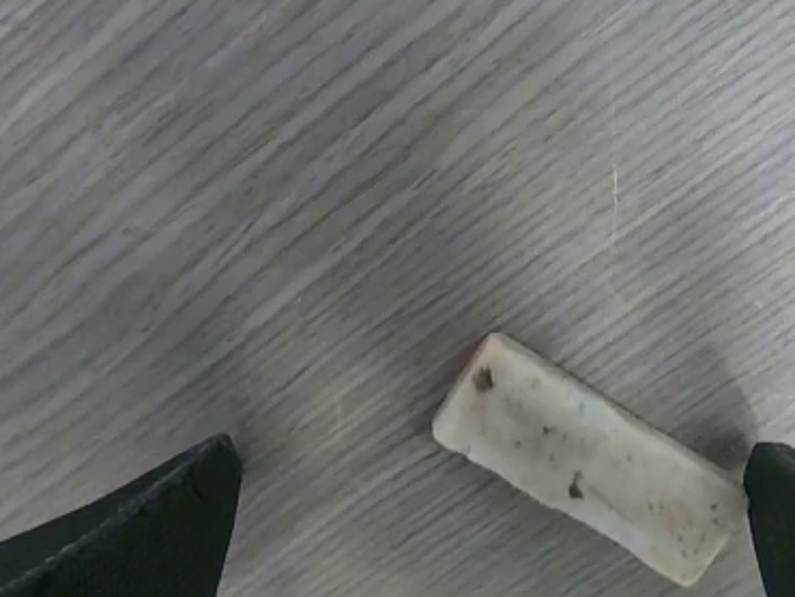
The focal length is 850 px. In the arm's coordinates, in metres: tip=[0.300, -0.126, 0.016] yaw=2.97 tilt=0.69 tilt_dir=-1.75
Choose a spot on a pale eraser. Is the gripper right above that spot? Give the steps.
Pale eraser: pixel (529, 424)
Where the gripper would land: (500, 457)
Gap right in the image: about 0.005 m
Gap up in the image: about 0.007 m
Image right, in the arm's axes = (cos(yaw), sin(yaw)) = (cos(2.97), sin(2.97)) = (-0.985, 0.171)
Image up, in the arm's axes = (-sin(yaw), cos(yaw)) = (-0.171, -0.985)
Move = gap right * image right + gap up * image up = 0.005 * (-0.985, 0.171) + 0.007 * (-0.171, -0.985) = (-0.006, -0.006) m
Goal = tip + move = (0.300, -0.126) + (-0.006, -0.006) = (0.294, -0.132) m
Length of the move = sqrt((-0.006)^2 + (-0.006)^2) = 0.008 m
Lined up (within 0.02 m)? 0.008 < 0.02, so yes
